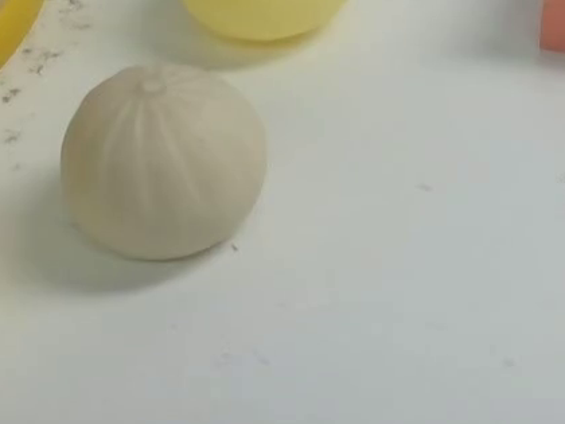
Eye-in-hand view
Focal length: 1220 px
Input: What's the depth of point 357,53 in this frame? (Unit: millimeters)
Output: Approximately 360mm.
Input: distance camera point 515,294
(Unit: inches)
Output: 11.4in.
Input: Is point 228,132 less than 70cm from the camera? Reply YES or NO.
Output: YES.
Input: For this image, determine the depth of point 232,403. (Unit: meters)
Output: Close to 0.275m.
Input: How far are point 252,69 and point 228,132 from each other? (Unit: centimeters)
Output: Best guess: 6.9cm.
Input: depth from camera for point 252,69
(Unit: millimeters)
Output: The depth is 359mm.
